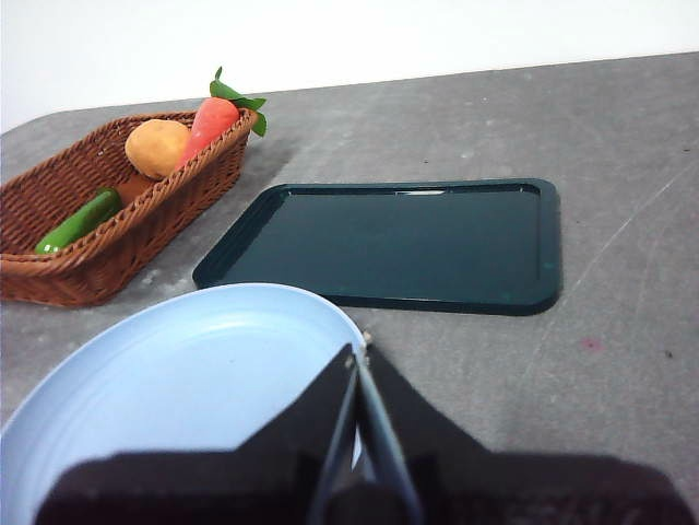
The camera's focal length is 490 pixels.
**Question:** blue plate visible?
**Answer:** yes

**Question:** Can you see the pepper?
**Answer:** yes

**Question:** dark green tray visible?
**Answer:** yes

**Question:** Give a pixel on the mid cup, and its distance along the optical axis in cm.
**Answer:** not in view

